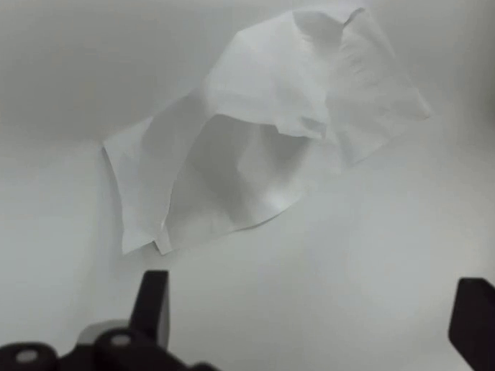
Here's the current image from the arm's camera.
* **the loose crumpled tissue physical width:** 10.7 cm
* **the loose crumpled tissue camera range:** 34.3 cm
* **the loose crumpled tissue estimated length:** 21.6 cm
